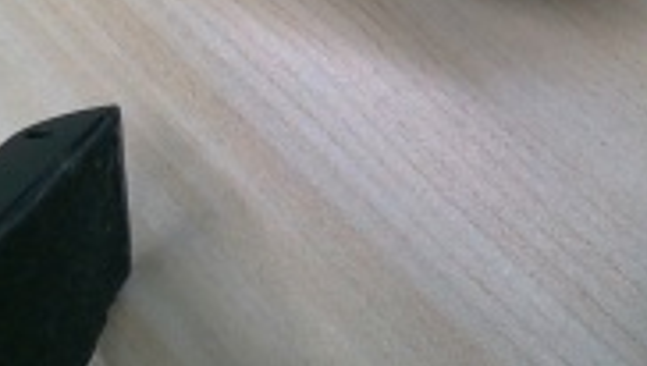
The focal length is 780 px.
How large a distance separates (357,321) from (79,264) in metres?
0.038

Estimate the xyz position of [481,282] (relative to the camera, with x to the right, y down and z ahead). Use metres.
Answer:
(0.021, 0.013, 0.103)

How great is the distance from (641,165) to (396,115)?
0.036m

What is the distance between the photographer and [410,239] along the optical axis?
0.347 feet

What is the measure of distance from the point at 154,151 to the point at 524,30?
0.059 metres

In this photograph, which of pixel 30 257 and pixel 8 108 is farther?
pixel 8 108

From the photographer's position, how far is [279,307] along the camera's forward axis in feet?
0.340

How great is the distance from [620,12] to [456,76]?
2.9cm

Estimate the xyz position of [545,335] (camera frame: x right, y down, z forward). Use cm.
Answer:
(2.9, 1.9, 10.0)

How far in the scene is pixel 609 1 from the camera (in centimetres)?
11.8

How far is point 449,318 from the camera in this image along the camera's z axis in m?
0.102

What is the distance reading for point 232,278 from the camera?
10.5cm

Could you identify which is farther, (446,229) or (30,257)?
(446,229)

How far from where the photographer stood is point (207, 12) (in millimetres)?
121

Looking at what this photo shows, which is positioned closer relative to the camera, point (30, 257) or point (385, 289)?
point (30, 257)

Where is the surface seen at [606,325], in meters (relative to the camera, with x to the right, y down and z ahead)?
(0.037, 0.018, 0.100)

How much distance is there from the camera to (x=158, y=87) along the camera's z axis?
4.59 inches

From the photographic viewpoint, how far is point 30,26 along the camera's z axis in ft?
0.399

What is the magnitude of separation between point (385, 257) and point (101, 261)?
3.8cm

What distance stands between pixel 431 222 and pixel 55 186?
5.3 cm

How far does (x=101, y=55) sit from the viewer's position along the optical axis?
119 mm
